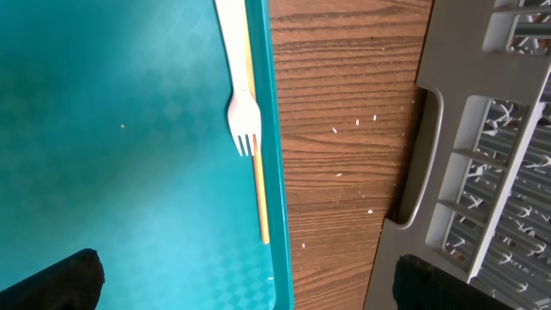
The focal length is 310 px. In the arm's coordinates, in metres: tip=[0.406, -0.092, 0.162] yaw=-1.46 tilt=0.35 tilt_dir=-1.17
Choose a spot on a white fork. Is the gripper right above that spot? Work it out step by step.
White fork: pixel (242, 112)
Where the gripper would land: (179, 130)
Gap right in the image ≈ 0.048 m
Gap up in the image ≈ 0.014 m
Image right, in the arm's axes = (cos(yaw), sin(yaw)) = (cos(-1.46), sin(-1.46)) = (0.111, -0.994)
Image up, in the arm's axes = (-sin(yaw), cos(yaw)) = (0.994, 0.111)
Move = gap right · image right + gap up · image up = 0.048 · (0.111, -0.994) + 0.014 · (0.994, 0.111) = (0.019, -0.046) m
Goal = tip + move = (0.406, -0.092) + (0.019, -0.046) = (0.425, -0.138) m
Length of the move = √(0.019² + (-0.046)²) = 0.050 m
Lined up (within 0.02 m)? 0.050 ≥ 0.02, so no
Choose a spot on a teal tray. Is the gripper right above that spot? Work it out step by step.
Teal tray: pixel (95, 164)
Where the gripper would land: (179, 130)
Gap right in the image ≈ -0.064 m
Gap up in the image ≈ -0.021 m
Image right, in the arm's axes = (cos(yaw), sin(yaw)) = (cos(-1.46), sin(-1.46)) = (0.111, -0.994)
Image up, in the arm's axes = (-sin(yaw), cos(yaw)) = (0.994, 0.111)
Move = gap right · image right + gap up · image up = -0.064 · (0.111, -0.994) + (-0.021) · (0.994, 0.111) = (-0.028, 0.061) m
Goal = tip + move = (0.406, -0.092) + (-0.028, 0.061) = (0.378, -0.031) m
Length of the move = √((-0.028)² + 0.061²) = 0.067 m
Lined up (within 0.02 m)? 0.067 ≥ 0.02, so no
